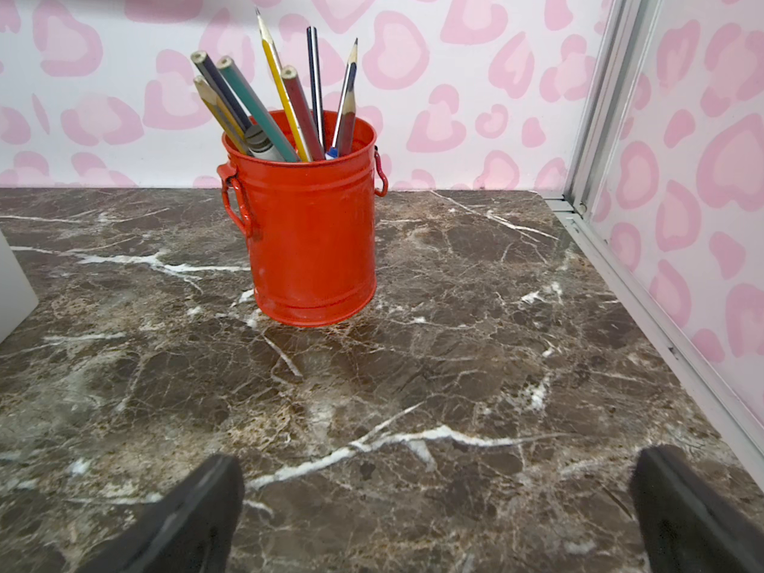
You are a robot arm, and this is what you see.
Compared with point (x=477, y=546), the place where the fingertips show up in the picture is higher.
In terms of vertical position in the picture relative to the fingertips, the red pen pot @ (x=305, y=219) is further up.
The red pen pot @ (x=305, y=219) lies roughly 0.180 m from the fingertips.
